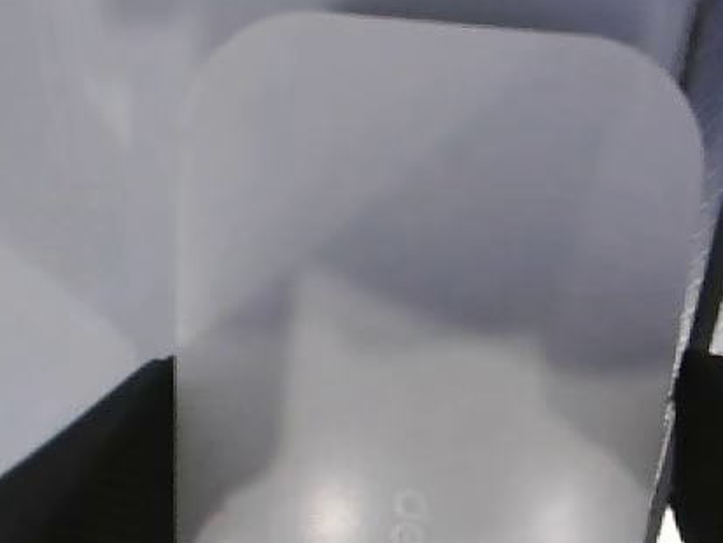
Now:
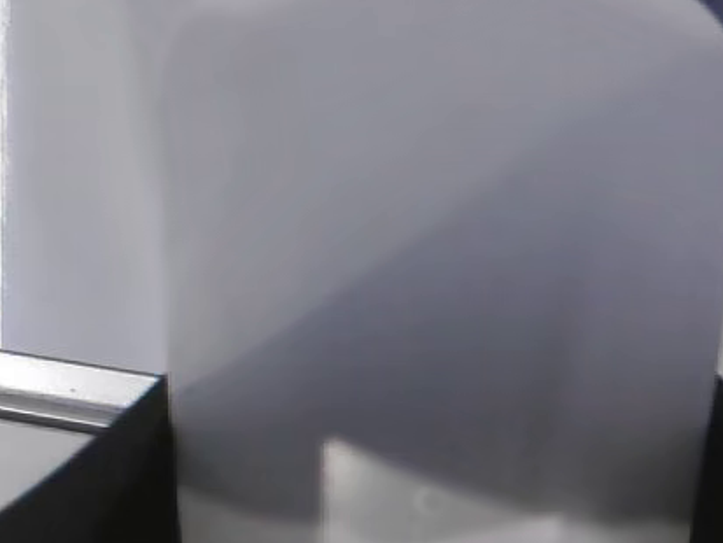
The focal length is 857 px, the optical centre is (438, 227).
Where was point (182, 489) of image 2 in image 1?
on the gripper
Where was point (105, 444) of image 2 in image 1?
on the gripper
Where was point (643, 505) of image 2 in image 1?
moved
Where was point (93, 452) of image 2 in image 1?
on the gripper
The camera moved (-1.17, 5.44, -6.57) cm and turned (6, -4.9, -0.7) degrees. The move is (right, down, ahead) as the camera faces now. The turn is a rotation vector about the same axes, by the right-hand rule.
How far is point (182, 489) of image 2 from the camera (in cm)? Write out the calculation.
In image 1: it moves with the camera, so can't triangulate
Estimated depth ≈ 10.2 cm
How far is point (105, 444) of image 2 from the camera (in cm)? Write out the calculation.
In image 1: it moves with the camera, so can't triangulate
Estimated depth ≈ 9.3 cm
